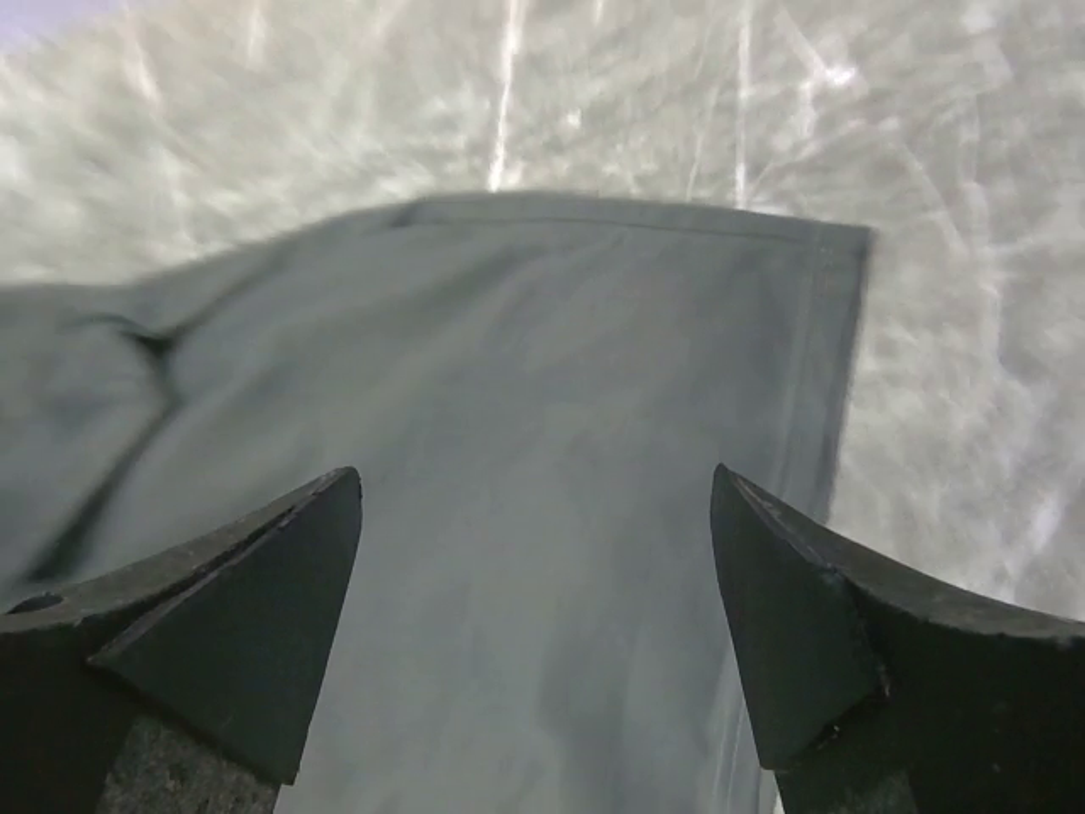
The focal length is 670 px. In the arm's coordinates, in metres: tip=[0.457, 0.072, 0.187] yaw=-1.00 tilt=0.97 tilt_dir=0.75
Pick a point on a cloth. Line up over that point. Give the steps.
Cloth: at (533, 368)
Spot straight below the gripper: (636, 467)
Gap right in the image: about -0.049 m
Gap up in the image: about 0.047 m
Image right, in the arm's axes = (cos(yaw), sin(yaw)) = (cos(-1.00), sin(-1.00)) = (0.540, -0.841)
Image up, in the arm's axes = (-sin(yaw), cos(yaw)) = (0.841, 0.540)
Move = gap right * image right + gap up * image up = -0.049 * (0.540, -0.841) + 0.047 * (0.841, 0.540) = (0.013, 0.067) m
New position = tip + move = (0.457, 0.072) + (0.013, 0.067) = (0.470, 0.139) m
Length of the move = sqrt(0.013^2 + 0.067^2) = 0.068 m
Lined up before the move (within 0.02 m)? 0.068 >= 0.02, so no
